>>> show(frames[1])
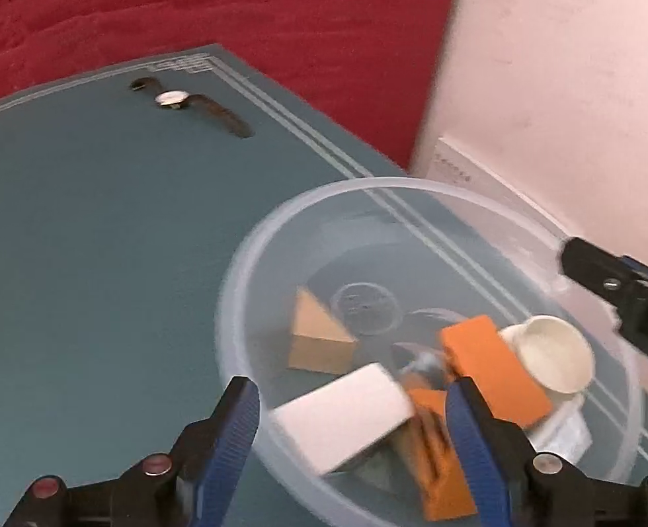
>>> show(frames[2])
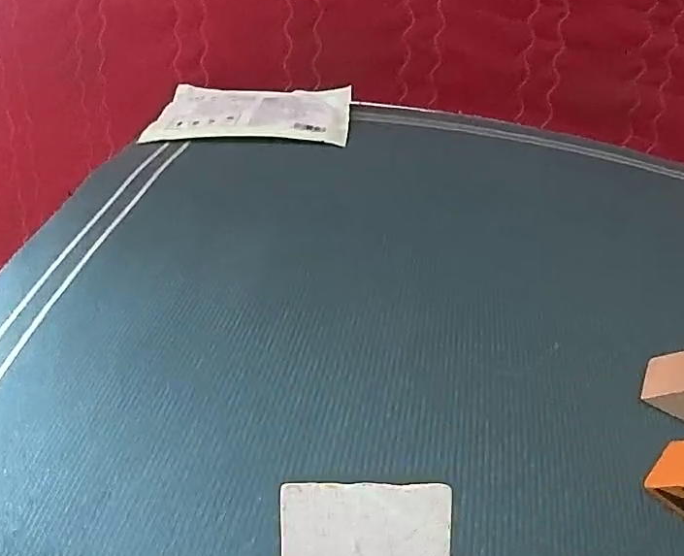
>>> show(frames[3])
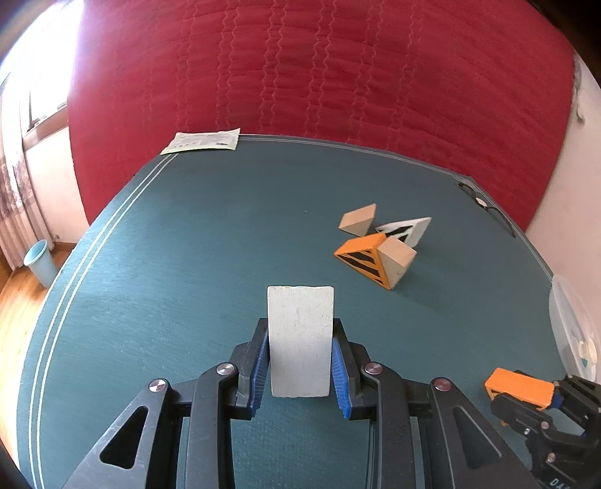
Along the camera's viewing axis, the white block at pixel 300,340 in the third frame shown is 10 centimetres out.
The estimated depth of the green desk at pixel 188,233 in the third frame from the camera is 20 centimetres.
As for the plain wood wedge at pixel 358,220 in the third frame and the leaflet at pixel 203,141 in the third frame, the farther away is the leaflet.
